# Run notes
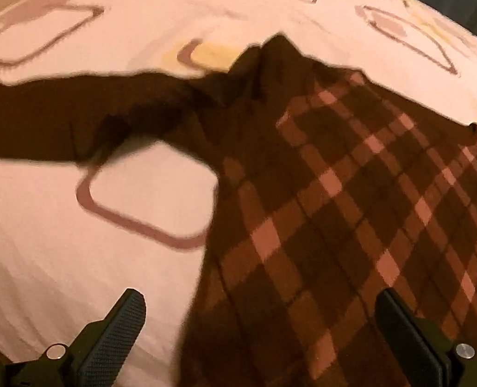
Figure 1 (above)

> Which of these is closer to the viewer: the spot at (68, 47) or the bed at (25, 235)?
bed at (25, 235)
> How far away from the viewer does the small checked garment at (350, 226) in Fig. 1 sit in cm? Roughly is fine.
18
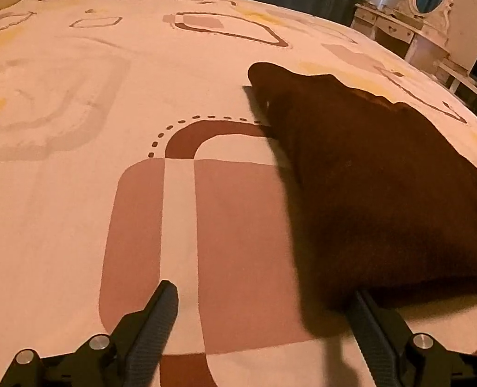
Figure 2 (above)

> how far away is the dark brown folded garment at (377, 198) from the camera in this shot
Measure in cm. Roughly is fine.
13
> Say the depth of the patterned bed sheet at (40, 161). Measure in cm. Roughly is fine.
15
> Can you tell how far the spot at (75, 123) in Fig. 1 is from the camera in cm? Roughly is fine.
20
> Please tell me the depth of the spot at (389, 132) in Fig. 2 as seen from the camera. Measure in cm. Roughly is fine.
21
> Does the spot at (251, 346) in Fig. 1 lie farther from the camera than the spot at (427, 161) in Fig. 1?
No.
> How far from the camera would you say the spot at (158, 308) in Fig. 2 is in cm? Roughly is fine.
9
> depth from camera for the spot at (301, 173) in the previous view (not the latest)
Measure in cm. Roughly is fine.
20
